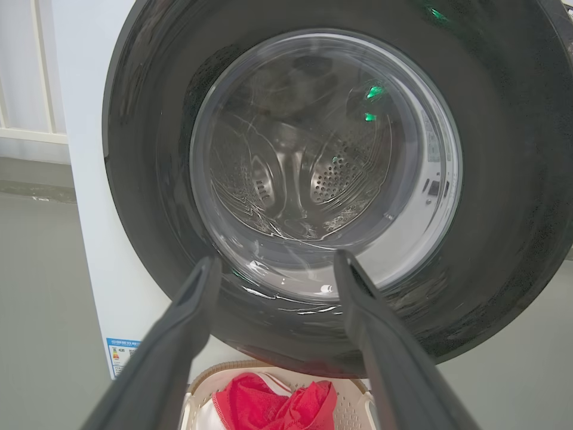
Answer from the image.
1. Work out how far the spot at x=557, y=25 is from the camera's viewpoint. I need it in centimetres. Return JSON.
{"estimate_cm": 18.5}
2. Work out how far the spot at x=188, y=167 is from the camera's viewpoint. I need it in centimetres. Return JSON.
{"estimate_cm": 35.3}
3. Work out how far the spot at x=133, y=114 is from the camera's viewpoint. I need it in centimetres. Return JSON.
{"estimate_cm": 28.9}
4. Work out how far the spot at x=222, y=38 is from the camera's viewpoint. I need it in centimetres. Return JSON.
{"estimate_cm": 27.7}
5. Work out how far the spot at x=418, y=75 is from the camera's viewpoint. I need it in centimetres. Return JSON.
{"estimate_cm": 31.2}
6. Work out how far the spot at x=420, y=226 is from the camera's viewpoint. I need it in centimetres. Return JSON.
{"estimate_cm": 41.9}
7. Distance of the spot at x=178, y=70 from the lens, in centimetres? Return JSON.
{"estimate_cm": 28.4}
